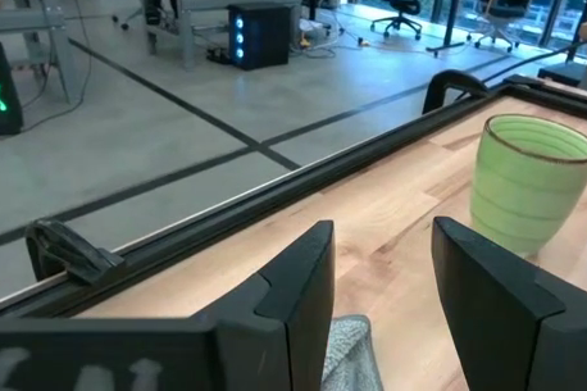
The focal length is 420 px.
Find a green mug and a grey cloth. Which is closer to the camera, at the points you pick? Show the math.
Green mug: pixel (537, 158), depth ~ 29.8 cm
Grey cloth: pixel (349, 369), depth ~ 23.4 cm
Depths: 23.4 < 29.8
Answer: grey cloth
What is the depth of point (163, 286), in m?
0.293
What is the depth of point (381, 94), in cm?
333.3
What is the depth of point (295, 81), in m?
3.393
